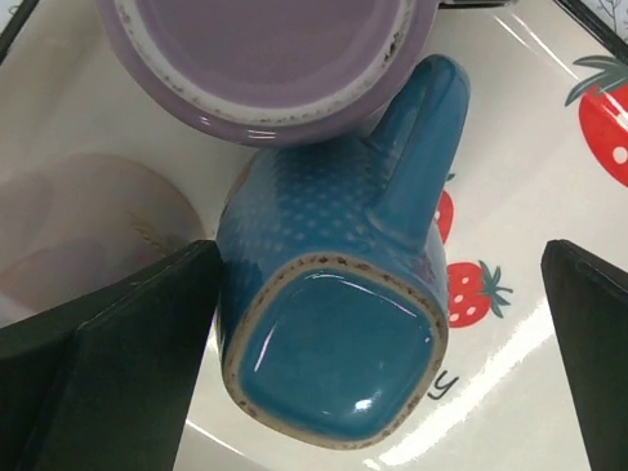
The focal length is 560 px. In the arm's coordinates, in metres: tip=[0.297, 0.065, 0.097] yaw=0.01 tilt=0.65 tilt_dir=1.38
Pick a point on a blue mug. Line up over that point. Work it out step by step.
Blue mug: at (332, 324)
Spot straight below the gripper: (385, 244)
Error right in the image ≈ -0.015 m
Error up in the image ≈ -0.010 m
Image right, in the arm's axes = (cos(yaw), sin(yaw)) = (cos(0.01), sin(0.01)) = (1.000, 0.010)
Image up, in the arm's axes = (-sin(yaw), cos(yaw)) = (-0.010, 1.000)
Move = error right * image right + error up * image up = -0.015 * (1.000, 0.010) + (-0.010) * (-0.010, 1.000) = (-0.015, -0.010) m
New position = tip + move = (0.297, 0.065) + (-0.015, -0.010) = (0.282, 0.055) m
Length of the move = sqrt((-0.015)^2 + (-0.010)^2) = 0.018 m
Lined up before moving (within 0.02 m)? 0.018 < 0.02, so yes
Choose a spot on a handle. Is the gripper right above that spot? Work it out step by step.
Handle: at (419, 130)
Spot straight below the gripper: (385, 244)
Error right in the image ≈ 0.012 m
Error up in the image ≈ 0.028 m
Image right, in the arm's axes = (cos(yaw), sin(yaw)) = (cos(0.01), sin(0.01)) = (1.000, 0.010)
Image up, in the arm's axes = (-sin(yaw), cos(yaw)) = (-0.010, 1.000)
Move = error right * image right + error up * image up = 0.012 * (1.000, 0.010) + 0.028 * (-0.010, 1.000) = (0.012, 0.028) m
New position = tip + move = (0.297, 0.065) + (0.012, 0.028) = (0.309, 0.093) m
Length of the move = sqrt(0.012^2 + 0.028^2) = 0.030 m
Lined up (within 0.02 m)? 0.030 >= 0.02, so no
